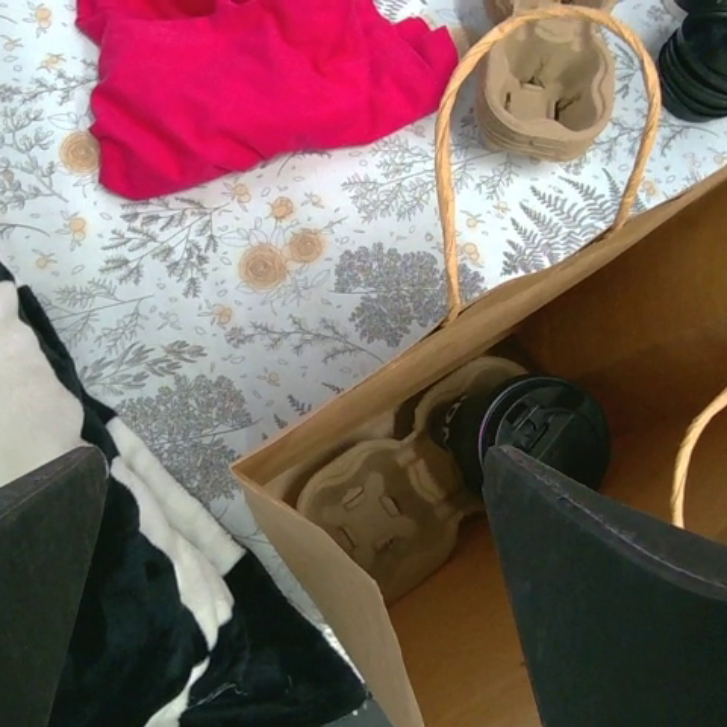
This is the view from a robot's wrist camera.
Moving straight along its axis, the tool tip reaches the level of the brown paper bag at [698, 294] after 146 mm.
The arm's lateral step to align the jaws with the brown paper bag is 190 mm to the right.
